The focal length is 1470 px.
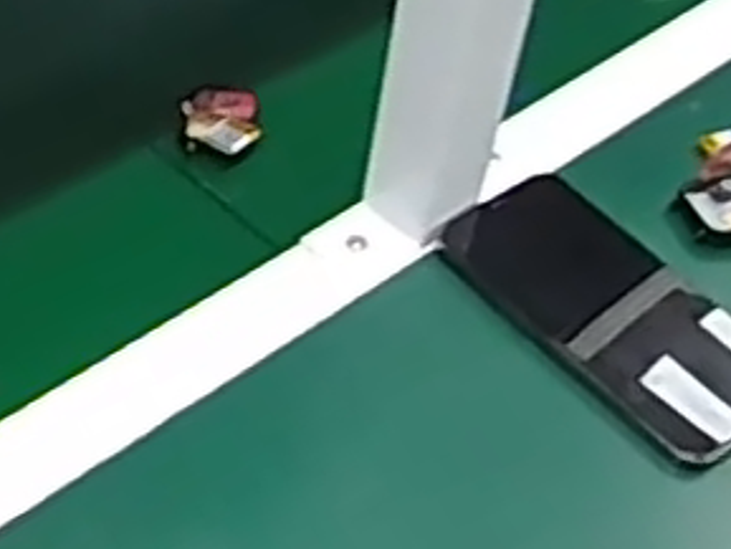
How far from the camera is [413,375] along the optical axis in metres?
0.614

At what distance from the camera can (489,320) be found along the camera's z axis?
64.0 cm

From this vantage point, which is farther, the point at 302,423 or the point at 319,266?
the point at 319,266

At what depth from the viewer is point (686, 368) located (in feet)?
2.012

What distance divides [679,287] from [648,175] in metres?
0.068

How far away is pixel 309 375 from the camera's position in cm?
60.4

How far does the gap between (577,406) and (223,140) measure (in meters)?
0.207

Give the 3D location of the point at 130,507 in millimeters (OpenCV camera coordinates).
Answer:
(-89, 88, 548)

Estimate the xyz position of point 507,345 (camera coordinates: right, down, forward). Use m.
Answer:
(0.060, 0.030, 0.631)

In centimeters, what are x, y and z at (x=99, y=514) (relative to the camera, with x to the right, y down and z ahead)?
(-10.0, 9.0, 54.5)

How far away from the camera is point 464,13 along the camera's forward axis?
0.594m

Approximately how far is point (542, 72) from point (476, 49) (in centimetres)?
29.5

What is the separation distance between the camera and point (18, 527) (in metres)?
0.540

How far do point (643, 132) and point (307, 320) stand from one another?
0.673 feet

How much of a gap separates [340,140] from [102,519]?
0.279m

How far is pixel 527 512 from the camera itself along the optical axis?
57.0 cm

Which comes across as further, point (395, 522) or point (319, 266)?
point (319, 266)

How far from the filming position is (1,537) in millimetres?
537

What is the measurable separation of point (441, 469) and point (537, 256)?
4.84 inches

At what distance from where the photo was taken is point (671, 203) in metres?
0.694
